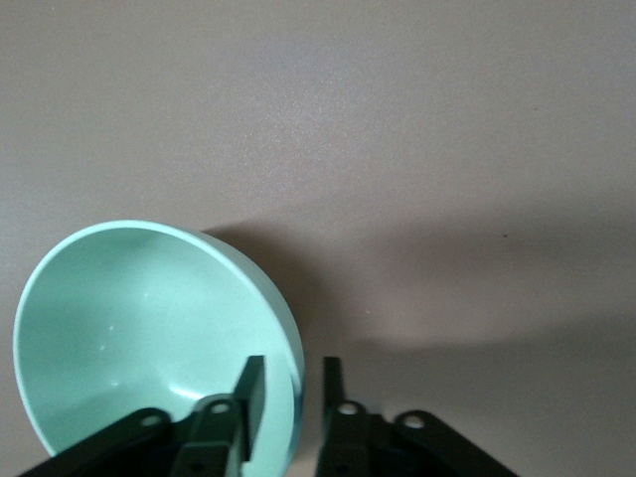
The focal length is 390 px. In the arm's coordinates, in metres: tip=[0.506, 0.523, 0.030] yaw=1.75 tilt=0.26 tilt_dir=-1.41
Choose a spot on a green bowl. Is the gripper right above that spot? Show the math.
Green bowl: at (142, 313)
Going straight down, the gripper lands at: (295, 380)
Offset right in the image ≈ -0.096 m
Offset up in the image ≈ 0.015 m
Image right, in the arm's axes = (cos(yaw), sin(yaw)) = (cos(1.75), sin(1.75)) = (-0.178, 0.984)
Image up, in the arm's axes = (-sin(yaw), cos(yaw)) = (-0.984, -0.178)
Move = offset right · image right + offset up · image up = -0.096 · (-0.178, 0.984) + 0.015 · (-0.984, -0.178) = (0.002, -0.097) m
Goal = tip + move = (0.506, 0.523) + (0.002, -0.097) = (0.508, 0.426) m
Distance to move = √(0.002² + (-0.097)²) = 0.097 m
Lined up (within 0.02 m)? 0.097 ≥ 0.02, so no
